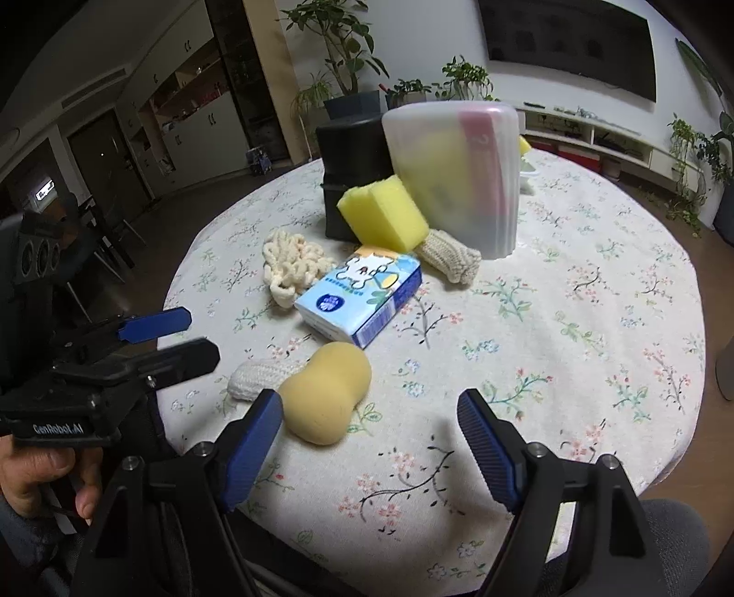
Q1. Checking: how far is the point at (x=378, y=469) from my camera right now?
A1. ~12.5cm

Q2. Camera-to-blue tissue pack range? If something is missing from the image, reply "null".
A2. ~17.5cm

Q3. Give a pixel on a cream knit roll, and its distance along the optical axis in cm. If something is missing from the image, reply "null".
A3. (x=452, y=257), 19.2cm

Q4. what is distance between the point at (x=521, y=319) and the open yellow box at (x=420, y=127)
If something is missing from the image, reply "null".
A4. null

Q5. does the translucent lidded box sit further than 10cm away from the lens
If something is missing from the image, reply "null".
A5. yes

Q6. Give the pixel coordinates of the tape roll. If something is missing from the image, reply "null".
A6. null

